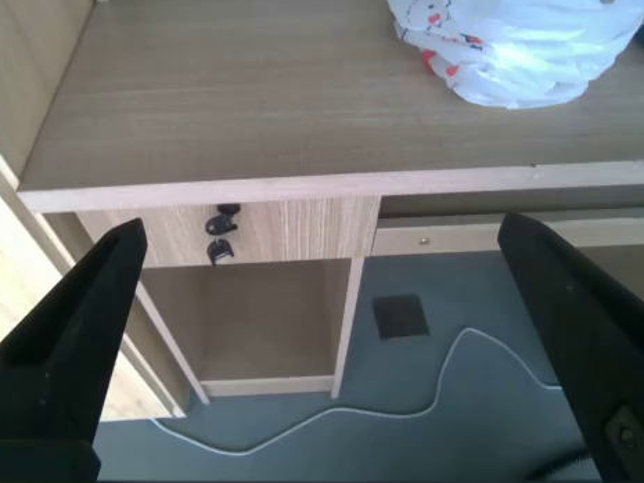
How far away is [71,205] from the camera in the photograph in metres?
0.412

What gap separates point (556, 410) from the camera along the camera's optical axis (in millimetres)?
1062

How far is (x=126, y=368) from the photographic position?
2.203ft

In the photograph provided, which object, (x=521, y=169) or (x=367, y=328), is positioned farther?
(x=367, y=328)

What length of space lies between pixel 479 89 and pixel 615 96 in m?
0.160

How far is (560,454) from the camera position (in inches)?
39.55

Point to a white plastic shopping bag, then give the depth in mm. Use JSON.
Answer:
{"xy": [515, 44], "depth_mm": 404}

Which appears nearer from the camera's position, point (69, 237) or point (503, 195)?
point (69, 237)

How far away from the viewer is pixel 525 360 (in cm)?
112.8

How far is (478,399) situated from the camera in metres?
1.061

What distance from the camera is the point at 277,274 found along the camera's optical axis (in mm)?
1060

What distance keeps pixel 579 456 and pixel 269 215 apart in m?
0.928

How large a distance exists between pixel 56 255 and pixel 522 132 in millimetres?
491

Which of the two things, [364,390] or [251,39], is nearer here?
[251,39]

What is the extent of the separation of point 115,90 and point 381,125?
0.943 feet

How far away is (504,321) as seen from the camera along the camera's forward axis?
1.187m

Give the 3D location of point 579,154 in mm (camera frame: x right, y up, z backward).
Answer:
(243, 83, -468)

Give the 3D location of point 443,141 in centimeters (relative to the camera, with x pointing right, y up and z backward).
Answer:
(11.7, 9.6, -46.5)

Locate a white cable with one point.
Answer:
(394, 415)
